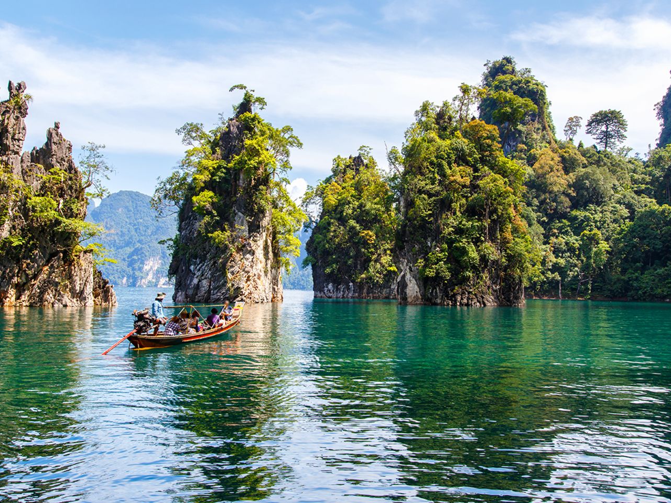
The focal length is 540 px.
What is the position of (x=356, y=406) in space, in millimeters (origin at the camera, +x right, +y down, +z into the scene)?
(515, 3767, 13042)

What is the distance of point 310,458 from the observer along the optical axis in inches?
367

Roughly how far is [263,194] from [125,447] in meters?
55.7

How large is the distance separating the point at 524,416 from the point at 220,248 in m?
55.2

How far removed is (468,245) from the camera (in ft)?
191

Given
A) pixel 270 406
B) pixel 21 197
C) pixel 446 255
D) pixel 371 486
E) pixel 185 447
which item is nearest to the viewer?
pixel 371 486

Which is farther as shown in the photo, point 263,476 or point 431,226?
point 431,226

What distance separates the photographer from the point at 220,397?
45.7 feet

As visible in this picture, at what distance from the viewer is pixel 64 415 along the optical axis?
11869 mm

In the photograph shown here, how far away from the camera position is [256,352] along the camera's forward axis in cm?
2240

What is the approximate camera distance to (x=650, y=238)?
261 ft

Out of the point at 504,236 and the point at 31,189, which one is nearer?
the point at 31,189

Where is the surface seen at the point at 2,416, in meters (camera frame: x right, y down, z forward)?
(-7.31, 3.63, 11.65)

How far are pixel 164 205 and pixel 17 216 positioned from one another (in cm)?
2627

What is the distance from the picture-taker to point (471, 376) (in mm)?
16949

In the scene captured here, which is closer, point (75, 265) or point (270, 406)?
point (270, 406)

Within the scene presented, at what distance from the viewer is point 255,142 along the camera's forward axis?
62384 mm

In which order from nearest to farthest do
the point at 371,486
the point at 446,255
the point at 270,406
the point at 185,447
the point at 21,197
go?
1. the point at 371,486
2. the point at 185,447
3. the point at 270,406
4. the point at 21,197
5. the point at 446,255

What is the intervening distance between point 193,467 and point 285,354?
42.5 ft

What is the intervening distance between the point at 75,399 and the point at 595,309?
54.7 m

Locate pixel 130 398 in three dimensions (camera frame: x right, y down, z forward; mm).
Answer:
(-5322, 3822, 13843)

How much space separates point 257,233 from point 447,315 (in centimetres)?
2892

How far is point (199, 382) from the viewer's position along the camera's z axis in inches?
630
